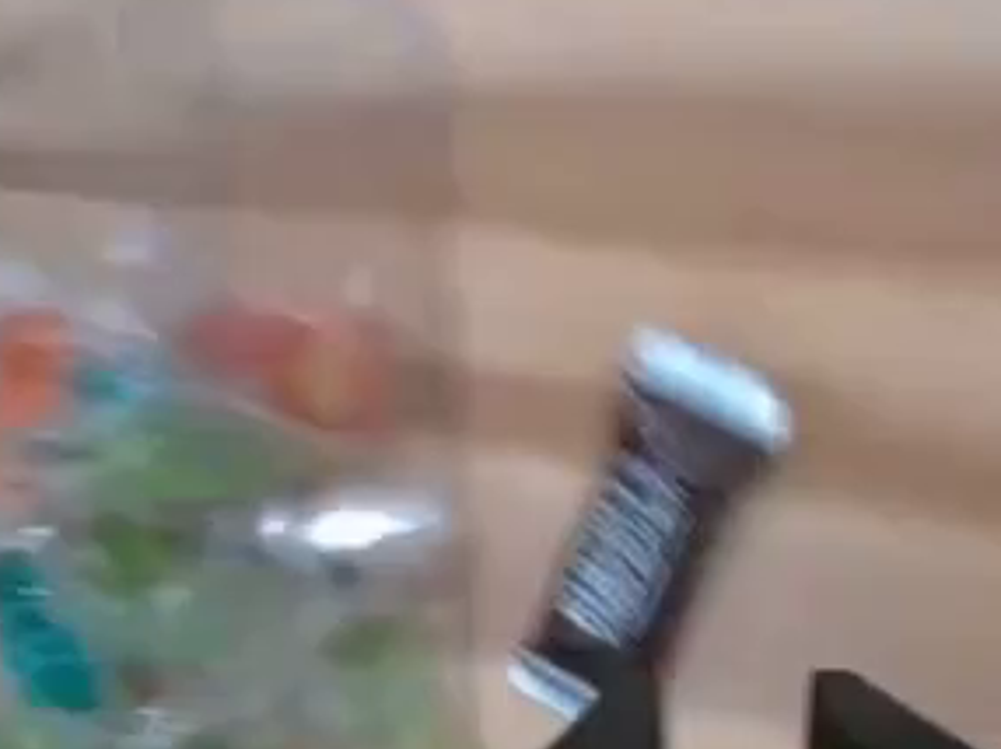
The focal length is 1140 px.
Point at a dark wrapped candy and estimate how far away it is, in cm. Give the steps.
Location: (649, 523)
Opposite edges: (616, 654), (723, 358)
Size in pixels = √((723 − 616)² + (654 − 358)²) = 315 px
Physical size ≈ 6.2 cm
Distance from the camera = focal length × physical size ÷ size in pixels = 1140 × 6.2 ÷ 315 = 22.4 cm
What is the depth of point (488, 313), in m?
0.236
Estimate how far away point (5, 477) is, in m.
0.271
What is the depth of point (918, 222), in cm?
20.6
